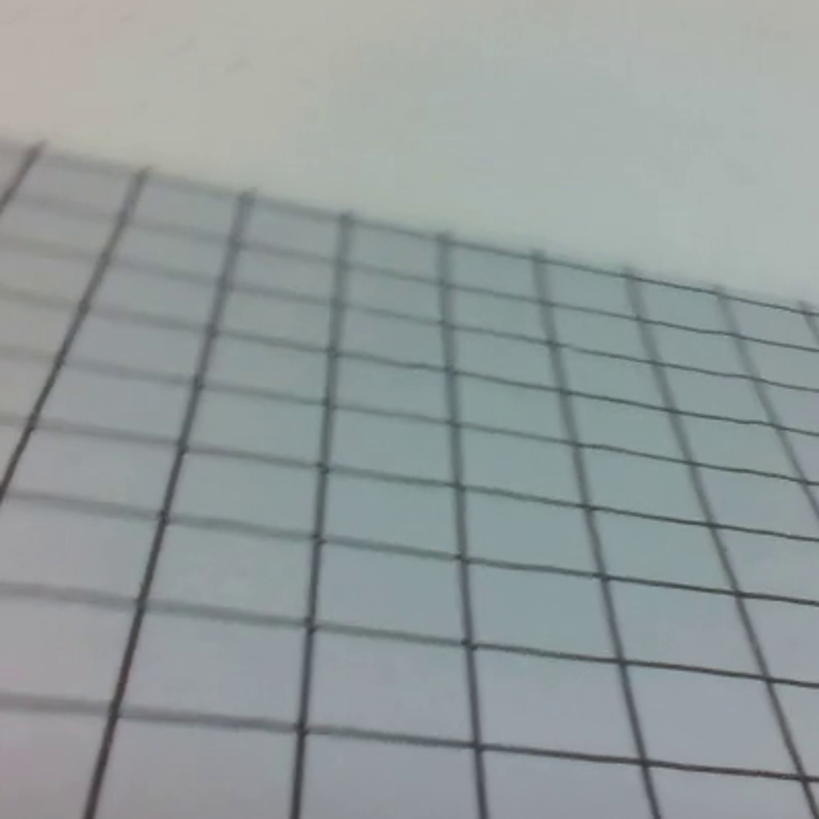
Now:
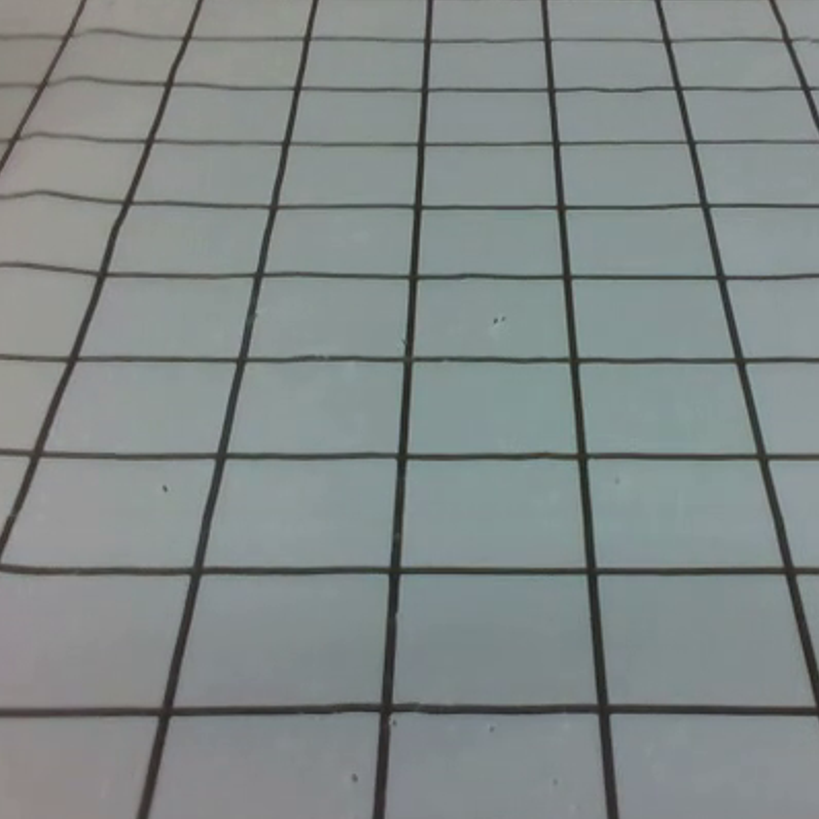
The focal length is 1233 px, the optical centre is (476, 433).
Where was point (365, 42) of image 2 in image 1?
[157, 277]
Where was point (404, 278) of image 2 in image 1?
[155, 517]
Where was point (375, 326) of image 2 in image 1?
[116, 562]
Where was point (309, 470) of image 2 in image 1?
[15, 709]
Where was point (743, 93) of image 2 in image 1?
[507, 387]
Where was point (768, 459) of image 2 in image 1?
[486, 748]
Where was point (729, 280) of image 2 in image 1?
[472, 563]
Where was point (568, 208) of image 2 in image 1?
[331, 470]
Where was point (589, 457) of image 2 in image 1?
[312, 727]
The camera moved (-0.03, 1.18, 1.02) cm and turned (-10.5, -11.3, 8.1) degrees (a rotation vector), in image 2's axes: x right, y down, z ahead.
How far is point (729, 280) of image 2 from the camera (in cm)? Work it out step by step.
Match in image 1: (472, 563)
Lens distortion: small
With the camera's turn undone = (472, 563) rotated by (10.5, 11.3, -8.1) degrees = (720, 318)
Shift in y = 318 − 280 = 38 px
Pixels from centre = 318 − 433 = -115 px
Depth = (focal length × move down − pixels from centre × move ahead) / shift = (1233 × 1.18 − (-115) × 1.02) / 38 = (1454.94 − (-117.3)) / 38 = 1572.24 / 38 = 41.4 cm
